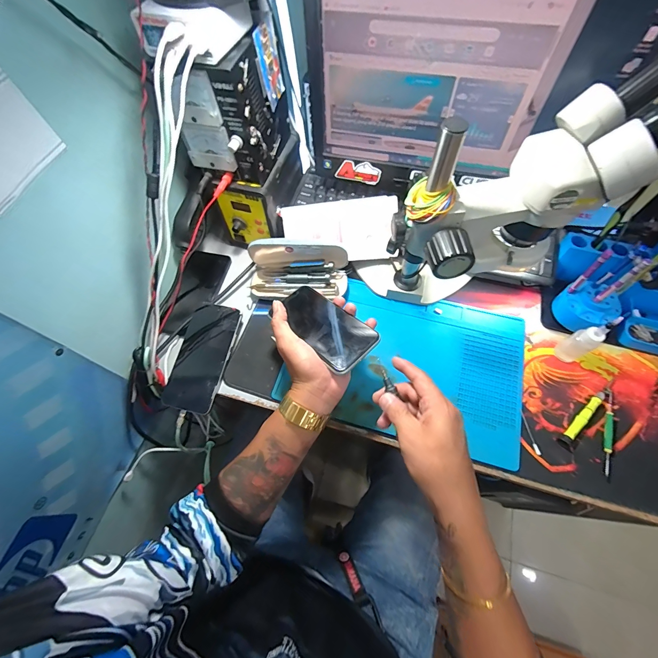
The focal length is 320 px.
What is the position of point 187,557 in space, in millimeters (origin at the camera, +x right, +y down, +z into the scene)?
(-143, 232, 326)

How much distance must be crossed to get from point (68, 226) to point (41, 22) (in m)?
0.185

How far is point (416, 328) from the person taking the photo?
0.513 metres

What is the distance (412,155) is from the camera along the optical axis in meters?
0.466

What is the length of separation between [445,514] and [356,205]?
42.7 centimetres

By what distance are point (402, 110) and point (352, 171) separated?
0.112 meters

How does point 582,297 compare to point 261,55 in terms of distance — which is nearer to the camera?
point 261,55

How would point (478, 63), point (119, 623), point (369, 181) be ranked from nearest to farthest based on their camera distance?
1. point (119, 623)
2. point (478, 63)
3. point (369, 181)

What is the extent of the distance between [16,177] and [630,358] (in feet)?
2.551

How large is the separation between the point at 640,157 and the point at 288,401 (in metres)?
0.415

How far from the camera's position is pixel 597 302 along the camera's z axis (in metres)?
0.449

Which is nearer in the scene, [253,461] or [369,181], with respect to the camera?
[253,461]

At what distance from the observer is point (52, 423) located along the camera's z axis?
15.51 inches

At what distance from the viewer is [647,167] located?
0.956 ft

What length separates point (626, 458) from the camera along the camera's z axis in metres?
0.412

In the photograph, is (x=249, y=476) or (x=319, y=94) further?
(x=319, y=94)

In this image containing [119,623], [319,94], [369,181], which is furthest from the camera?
[369,181]

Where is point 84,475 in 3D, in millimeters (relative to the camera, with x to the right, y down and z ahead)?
(-348, 208, 457)

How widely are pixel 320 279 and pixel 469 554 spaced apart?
15.58 inches

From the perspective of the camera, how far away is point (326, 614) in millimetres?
396

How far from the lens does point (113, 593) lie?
255mm

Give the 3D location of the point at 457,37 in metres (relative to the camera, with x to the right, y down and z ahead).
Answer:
(0.139, -0.315, 0.346)

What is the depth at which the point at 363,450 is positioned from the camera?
3.528 feet
